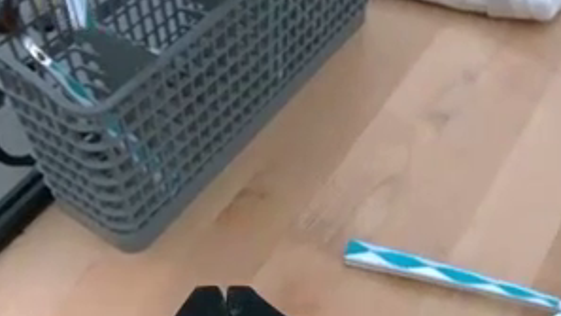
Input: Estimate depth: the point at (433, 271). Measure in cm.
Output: 38.3 cm
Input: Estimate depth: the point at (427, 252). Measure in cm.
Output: 40.0 cm
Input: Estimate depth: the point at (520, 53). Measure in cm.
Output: 52.9 cm
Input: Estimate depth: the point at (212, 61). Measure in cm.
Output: 37.6 cm
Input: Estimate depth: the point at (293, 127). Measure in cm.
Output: 47.9 cm
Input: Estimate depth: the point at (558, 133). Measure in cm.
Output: 46.9 cm
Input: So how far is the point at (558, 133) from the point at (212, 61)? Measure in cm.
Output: 25.4 cm
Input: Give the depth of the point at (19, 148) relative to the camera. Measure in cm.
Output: 155.2 cm
